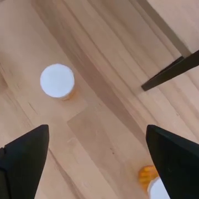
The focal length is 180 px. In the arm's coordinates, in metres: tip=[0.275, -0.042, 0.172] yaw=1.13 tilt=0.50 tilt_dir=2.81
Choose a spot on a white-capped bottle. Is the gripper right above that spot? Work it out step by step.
White-capped bottle: at (57, 80)
Going straight down, the gripper lands at: (96, 127)
Error right in the picture: about -0.050 m
Error up in the picture: about 0.062 m
Picture right, in the arm's axes = (cos(yaw), sin(yaw)) = (cos(1.13), sin(1.13)) = (0.427, 0.904)
Picture up, in the arm's axes = (-sin(yaw), cos(yaw)) = (-0.904, 0.427)
Move = error right * picture right + error up * picture up = -0.050 * (0.427, 0.904) + 0.062 * (-0.904, 0.427) = (-0.077, -0.019) m
New position = tip + move = (0.275, -0.042) + (-0.077, -0.019) = (0.198, -0.061) m
Distance to move = sqrt((-0.077)^2 + (-0.019)^2) = 0.079 m
Lined up (within 0.02 m)? 0.079 >= 0.02, so no
